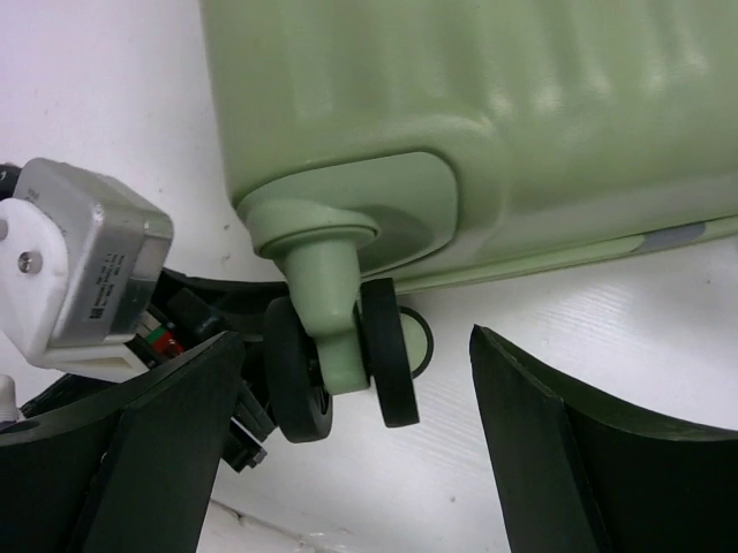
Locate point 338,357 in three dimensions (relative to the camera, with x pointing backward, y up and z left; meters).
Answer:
(-0.160, -0.027, 0.011)

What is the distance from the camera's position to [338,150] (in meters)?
0.14

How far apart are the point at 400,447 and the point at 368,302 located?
0.23 meters

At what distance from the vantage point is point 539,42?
0.470 feet

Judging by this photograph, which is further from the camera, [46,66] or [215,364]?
[46,66]

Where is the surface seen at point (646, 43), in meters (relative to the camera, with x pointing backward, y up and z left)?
(-0.141, 0.074, -0.086)

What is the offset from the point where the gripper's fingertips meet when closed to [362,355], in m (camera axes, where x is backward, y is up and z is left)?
(-0.014, -0.008, -0.002)

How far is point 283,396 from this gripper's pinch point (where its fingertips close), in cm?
3.7

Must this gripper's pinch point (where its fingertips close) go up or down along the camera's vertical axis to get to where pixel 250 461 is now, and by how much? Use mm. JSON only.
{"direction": "down", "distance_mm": 67}

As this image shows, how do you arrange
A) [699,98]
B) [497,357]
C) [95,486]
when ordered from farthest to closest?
[699,98], [497,357], [95,486]

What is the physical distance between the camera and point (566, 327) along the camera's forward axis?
1.200 ft

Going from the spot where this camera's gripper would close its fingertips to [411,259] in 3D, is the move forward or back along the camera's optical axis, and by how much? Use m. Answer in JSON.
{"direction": "forward", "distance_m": 0.042}

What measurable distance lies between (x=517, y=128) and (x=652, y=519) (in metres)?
0.11

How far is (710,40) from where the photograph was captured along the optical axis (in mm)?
141

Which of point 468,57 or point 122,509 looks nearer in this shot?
point 122,509

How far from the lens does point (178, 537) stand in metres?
0.10

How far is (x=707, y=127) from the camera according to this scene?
0.14 meters

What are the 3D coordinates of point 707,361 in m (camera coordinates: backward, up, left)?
(-0.359, -0.065, -0.268)

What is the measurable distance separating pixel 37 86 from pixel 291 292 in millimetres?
426

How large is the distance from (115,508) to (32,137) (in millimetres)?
459

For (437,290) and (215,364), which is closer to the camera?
(215,364)

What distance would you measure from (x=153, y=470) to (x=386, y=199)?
9.5cm

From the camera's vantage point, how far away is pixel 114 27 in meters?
0.42

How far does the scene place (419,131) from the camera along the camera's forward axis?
136 millimetres

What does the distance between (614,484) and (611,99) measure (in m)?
0.12

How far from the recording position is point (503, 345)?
0.12 metres

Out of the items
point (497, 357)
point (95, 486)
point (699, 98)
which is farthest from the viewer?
point (699, 98)
